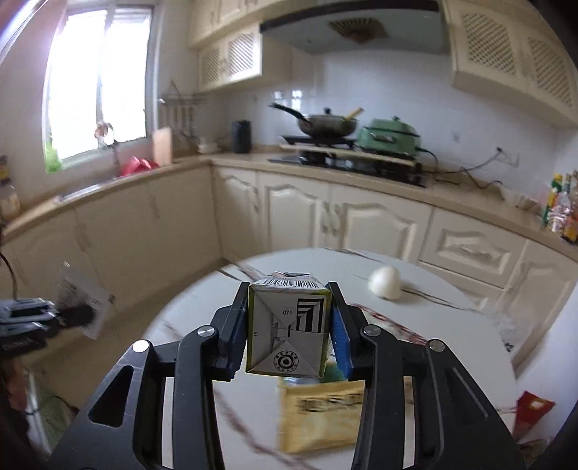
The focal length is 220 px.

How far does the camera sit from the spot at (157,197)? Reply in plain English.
Depth: 1.013 m.
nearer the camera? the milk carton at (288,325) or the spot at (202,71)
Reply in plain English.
The milk carton at (288,325) sits closer.
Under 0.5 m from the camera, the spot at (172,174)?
no
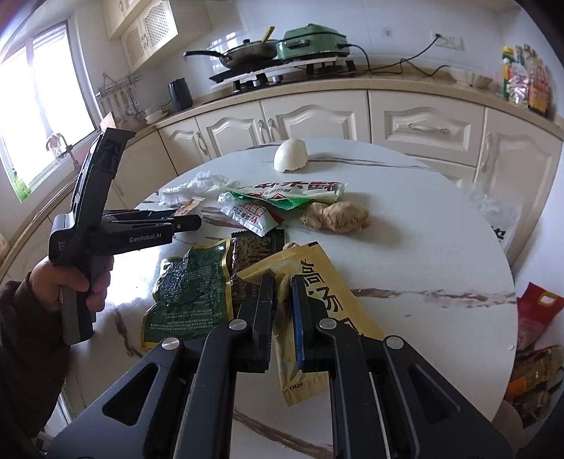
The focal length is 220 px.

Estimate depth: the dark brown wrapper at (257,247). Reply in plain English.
Roughly 0.195 m from the viewpoint.
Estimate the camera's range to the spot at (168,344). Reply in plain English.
0.063 m from the camera.
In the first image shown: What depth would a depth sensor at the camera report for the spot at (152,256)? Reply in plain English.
The camera is 1.069 m from the spot at (152,256).
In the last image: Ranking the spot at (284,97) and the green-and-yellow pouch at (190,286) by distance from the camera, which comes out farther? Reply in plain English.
The spot at (284,97) lies farther out.
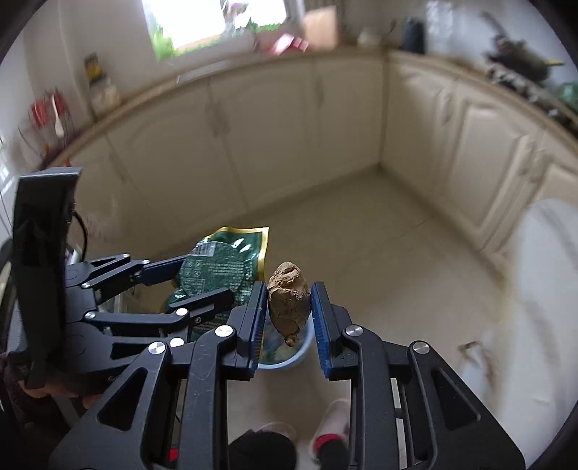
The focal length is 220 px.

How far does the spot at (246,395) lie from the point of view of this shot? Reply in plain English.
0.575 m from the camera.
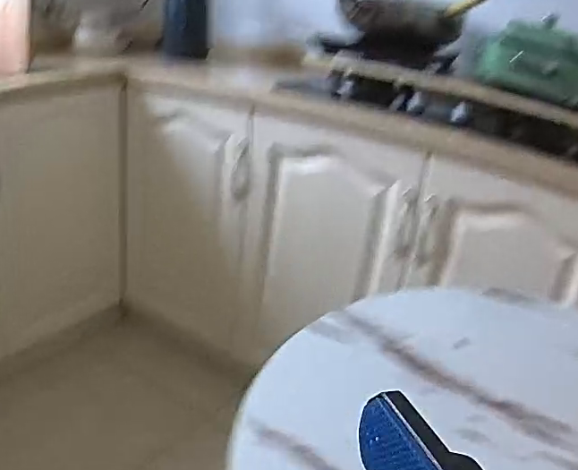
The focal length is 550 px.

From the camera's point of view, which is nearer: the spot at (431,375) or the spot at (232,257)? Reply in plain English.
The spot at (431,375) is closest.
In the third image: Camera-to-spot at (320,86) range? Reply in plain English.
0.760 m, roughly.
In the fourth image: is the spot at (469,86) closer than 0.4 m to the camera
no
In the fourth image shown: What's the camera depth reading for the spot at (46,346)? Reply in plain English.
The camera is 1.326 m from the spot at (46,346).
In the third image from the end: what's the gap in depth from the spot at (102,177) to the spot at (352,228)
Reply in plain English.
Just about 0.057 m.
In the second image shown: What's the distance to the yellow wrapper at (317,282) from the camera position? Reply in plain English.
That's 0.129 m.
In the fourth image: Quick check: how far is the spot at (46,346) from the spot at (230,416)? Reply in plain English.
It comes to 0.520 m.
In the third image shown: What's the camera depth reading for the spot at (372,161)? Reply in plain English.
It's 1.166 m away.
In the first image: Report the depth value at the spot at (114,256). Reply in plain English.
I'd estimate 0.873 m.
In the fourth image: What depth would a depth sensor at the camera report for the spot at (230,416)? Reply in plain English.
1.273 m, roughly.
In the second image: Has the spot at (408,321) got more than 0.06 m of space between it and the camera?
yes
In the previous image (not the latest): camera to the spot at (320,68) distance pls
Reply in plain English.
Roughly 0.705 m from the viewpoint.
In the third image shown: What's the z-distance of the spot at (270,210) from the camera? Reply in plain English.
The camera is 1.119 m from the spot at (270,210).
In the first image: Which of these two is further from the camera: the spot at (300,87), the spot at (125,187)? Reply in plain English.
The spot at (300,87) is more distant.
